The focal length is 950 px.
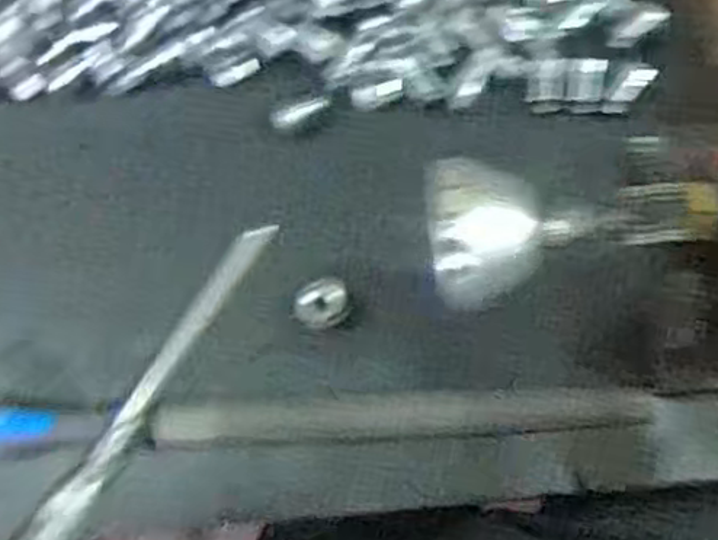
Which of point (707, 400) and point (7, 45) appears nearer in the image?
point (707, 400)

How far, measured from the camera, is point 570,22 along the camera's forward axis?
511 mm

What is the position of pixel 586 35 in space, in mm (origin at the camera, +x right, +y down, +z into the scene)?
(124, -124, 514)

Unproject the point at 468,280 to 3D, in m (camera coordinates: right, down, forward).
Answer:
(0.037, 0.004, 0.311)

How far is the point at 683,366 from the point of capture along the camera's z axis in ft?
1.495

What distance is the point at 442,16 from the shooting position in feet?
1.712

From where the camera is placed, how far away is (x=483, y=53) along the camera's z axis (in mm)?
512

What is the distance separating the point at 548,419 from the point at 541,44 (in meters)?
0.198

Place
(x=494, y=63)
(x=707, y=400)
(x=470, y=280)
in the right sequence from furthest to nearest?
(x=494, y=63) > (x=707, y=400) > (x=470, y=280)

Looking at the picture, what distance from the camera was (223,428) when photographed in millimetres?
469

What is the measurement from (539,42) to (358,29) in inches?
3.80

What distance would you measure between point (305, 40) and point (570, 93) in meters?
0.143

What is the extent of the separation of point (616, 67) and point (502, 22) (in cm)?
6.5

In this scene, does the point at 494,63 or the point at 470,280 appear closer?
the point at 470,280

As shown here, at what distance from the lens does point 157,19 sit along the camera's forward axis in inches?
20.85

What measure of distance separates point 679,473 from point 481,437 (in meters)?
0.103

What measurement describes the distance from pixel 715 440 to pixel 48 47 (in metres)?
0.406

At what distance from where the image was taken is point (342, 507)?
0.494m

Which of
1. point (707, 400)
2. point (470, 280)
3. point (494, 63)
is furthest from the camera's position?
point (494, 63)

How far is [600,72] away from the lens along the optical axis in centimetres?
50.4

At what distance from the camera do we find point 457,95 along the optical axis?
1.685 feet

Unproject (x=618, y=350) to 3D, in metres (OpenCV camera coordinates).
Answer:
(0.131, 0.040, 0.462)
